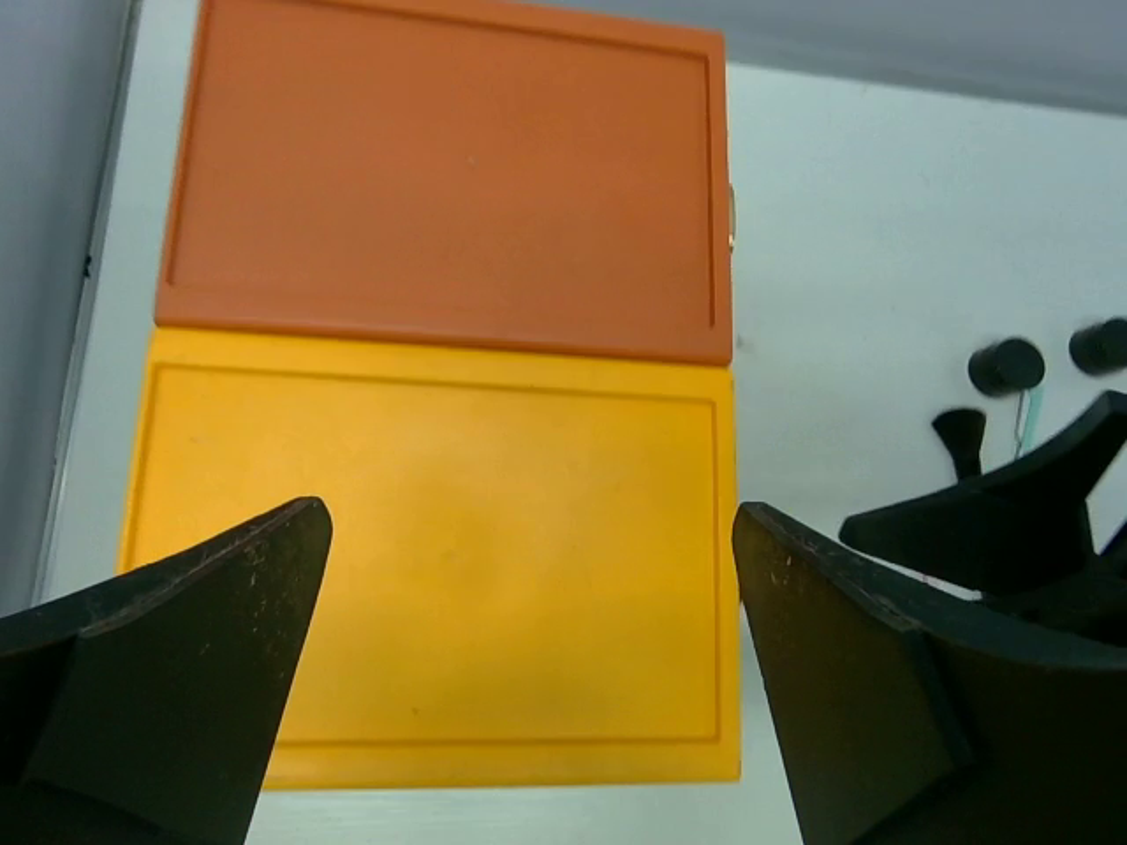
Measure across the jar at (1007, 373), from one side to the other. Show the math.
Real size ≈ 4.4 cm
Opposite edges: (996, 342), (1015, 393)
Apparent size = √((1015 − 996)² + (393 − 342)²) = 54 px
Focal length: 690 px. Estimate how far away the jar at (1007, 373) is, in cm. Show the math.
Depth = focal length × real size ÷ apparent size = 690 × 4.4 ÷ 54 = 56.2 cm
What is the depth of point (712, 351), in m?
0.289
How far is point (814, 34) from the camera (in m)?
0.599
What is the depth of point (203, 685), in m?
0.098
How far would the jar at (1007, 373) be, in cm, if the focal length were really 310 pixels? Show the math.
Depth = focal length × real size ÷ apparent size = 310 × 4.4 ÷ 54 = 25.3 cm
